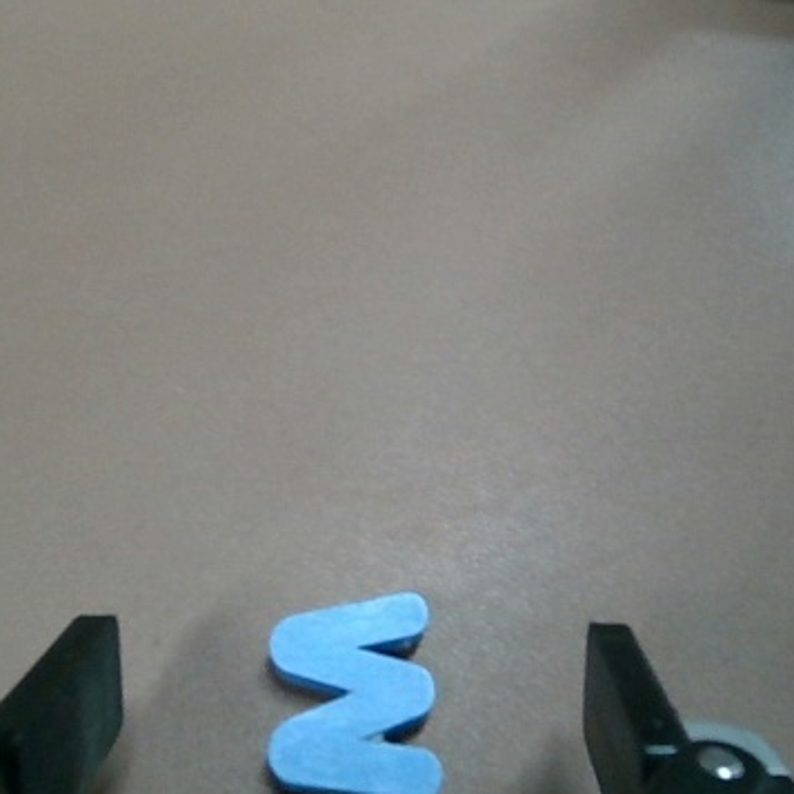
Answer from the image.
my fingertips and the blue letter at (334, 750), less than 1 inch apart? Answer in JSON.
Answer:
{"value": true}
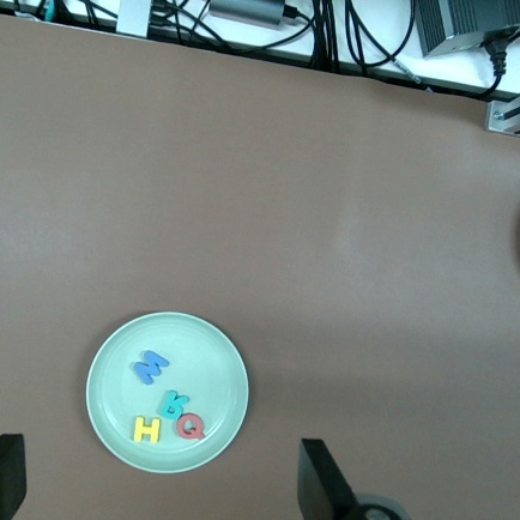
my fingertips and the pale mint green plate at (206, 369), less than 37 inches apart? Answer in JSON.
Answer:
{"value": true}
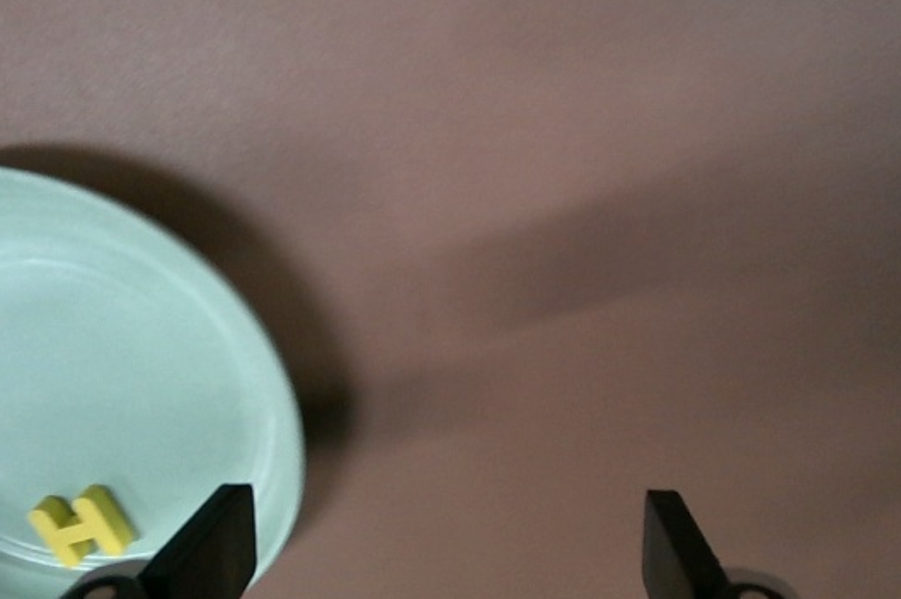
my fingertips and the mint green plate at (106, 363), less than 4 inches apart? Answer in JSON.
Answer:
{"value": false}
